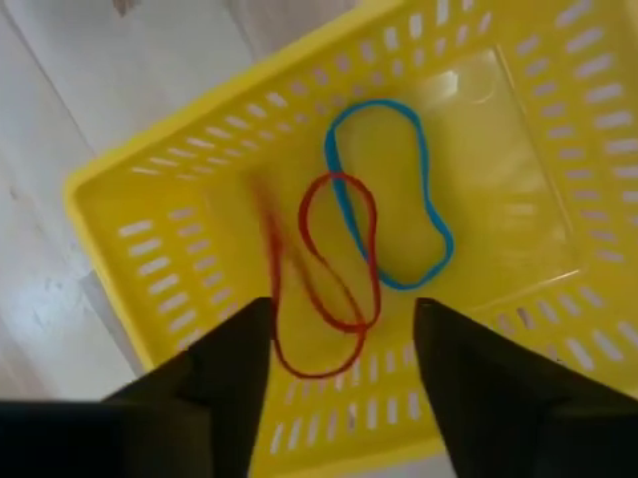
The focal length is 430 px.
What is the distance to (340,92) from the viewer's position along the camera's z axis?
0.461 ft

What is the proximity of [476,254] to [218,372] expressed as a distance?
0.121m

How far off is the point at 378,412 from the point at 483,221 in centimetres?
7.7

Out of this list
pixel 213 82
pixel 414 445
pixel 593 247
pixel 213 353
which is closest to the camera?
pixel 213 353

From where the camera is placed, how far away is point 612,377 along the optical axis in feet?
0.367

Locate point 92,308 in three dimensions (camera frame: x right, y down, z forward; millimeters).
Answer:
(-108, 33, 200)

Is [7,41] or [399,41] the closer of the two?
[399,41]

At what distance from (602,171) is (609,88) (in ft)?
0.086

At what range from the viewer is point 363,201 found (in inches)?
6.46

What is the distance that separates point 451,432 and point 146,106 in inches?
6.41

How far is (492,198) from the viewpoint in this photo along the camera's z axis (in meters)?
0.155

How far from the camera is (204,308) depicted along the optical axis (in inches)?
6.18

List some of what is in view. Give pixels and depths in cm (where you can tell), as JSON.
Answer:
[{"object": "yellow bin", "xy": [104, 199], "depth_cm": 13.2}, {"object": "red rubber band", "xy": [370, 268]}, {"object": "pale blue rubber band", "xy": [388, 199]}]

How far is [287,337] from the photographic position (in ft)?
0.592

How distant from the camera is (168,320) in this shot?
14.0 centimetres

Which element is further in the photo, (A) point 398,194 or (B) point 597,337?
(A) point 398,194

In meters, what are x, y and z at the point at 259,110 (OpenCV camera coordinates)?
(-0.018, -0.038, 0.126)

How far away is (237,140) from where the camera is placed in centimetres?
14.3
